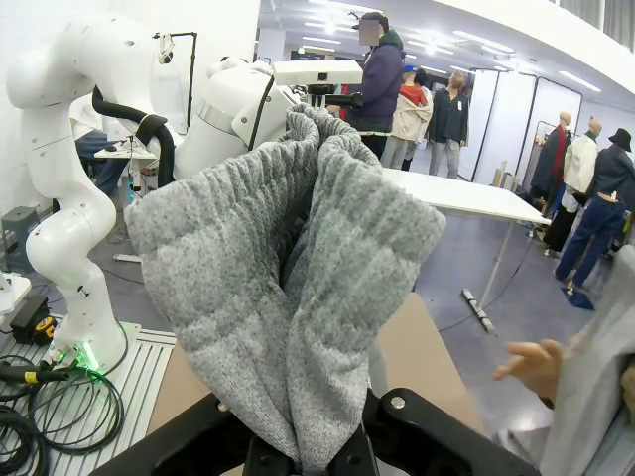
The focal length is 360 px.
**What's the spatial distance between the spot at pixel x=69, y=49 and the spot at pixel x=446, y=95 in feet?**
about 14 ft

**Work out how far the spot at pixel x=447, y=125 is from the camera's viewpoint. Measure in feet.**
about 13 ft

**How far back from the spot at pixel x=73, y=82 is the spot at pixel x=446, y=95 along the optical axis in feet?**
about 11 ft

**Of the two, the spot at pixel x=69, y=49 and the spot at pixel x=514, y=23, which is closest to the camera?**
the spot at pixel x=69, y=49

